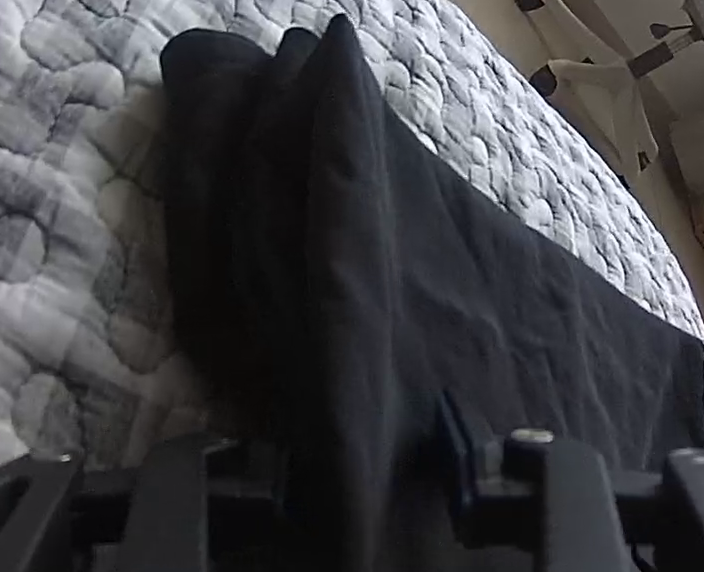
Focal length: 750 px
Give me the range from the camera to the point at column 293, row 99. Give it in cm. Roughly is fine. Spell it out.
Sixteen centimetres.
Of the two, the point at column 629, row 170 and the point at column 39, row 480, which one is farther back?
The point at column 629, row 170.
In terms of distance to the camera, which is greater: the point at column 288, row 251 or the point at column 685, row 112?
The point at column 685, row 112.
